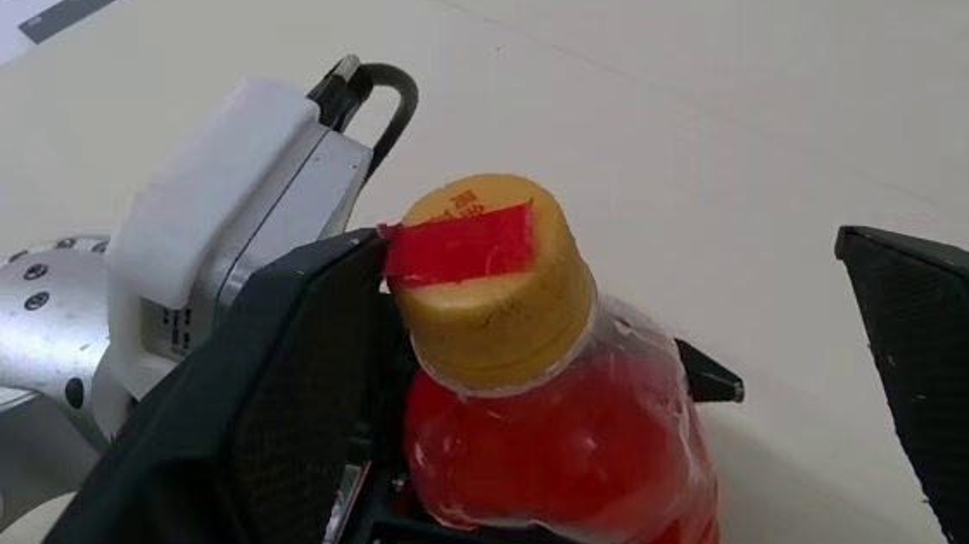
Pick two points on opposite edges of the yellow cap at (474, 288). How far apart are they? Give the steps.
Real span ≈ 2.7 cm
Opposite edges: (405, 320), (573, 244)
Apparent span = sqrt((573 - 405)^2 + (320 - 244)^2) = 184 px
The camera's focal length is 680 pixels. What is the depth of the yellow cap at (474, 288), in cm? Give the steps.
Distance = focal length * real span / apparent span = 680 * 2.7 / 184 = 10.0 cm
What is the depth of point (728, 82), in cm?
35.9
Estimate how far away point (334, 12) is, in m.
0.486
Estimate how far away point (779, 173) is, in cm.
31.1
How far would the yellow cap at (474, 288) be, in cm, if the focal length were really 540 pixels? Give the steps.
Distance = focal length * real span / apparent span = 540 * 2.7 / 184 = 7.9 cm
